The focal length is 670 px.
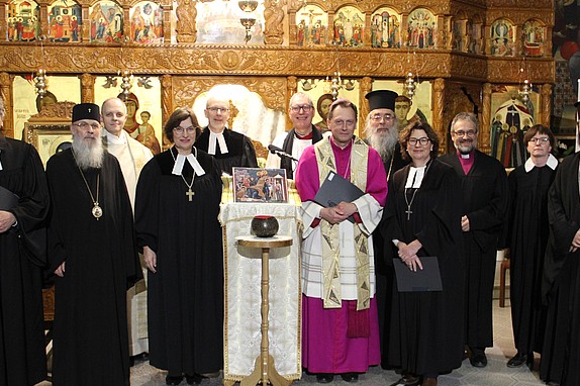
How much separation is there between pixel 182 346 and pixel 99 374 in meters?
0.66

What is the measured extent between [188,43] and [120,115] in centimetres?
488

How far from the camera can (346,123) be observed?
525 centimetres

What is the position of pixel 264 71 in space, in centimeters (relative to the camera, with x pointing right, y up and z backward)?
(-41, 192, -1059)

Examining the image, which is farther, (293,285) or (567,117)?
(567,117)

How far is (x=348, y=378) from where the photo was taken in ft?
17.8

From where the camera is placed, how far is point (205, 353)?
527 cm

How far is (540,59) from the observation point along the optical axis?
37.7ft

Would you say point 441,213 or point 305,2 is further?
point 305,2

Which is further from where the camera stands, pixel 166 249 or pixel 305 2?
pixel 305 2

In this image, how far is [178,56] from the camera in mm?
10432

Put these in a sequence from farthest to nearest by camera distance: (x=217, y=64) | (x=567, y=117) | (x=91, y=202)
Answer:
(x=567, y=117) > (x=217, y=64) > (x=91, y=202)

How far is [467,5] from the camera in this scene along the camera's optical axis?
11.2 m

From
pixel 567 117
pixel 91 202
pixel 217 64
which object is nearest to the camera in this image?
pixel 91 202

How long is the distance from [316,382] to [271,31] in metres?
6.71

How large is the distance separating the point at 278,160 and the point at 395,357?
2.30 metres

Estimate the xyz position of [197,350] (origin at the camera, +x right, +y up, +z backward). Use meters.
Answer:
(-0.74, -1.25, -5.27)

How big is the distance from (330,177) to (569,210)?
6.41ft

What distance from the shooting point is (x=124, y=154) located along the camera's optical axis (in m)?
6.06

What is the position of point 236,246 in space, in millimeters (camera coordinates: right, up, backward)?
(-412, -413, -5163)

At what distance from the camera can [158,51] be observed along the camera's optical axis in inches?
409

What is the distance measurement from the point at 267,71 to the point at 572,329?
22.1 feet

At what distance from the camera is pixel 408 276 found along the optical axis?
5.17 m
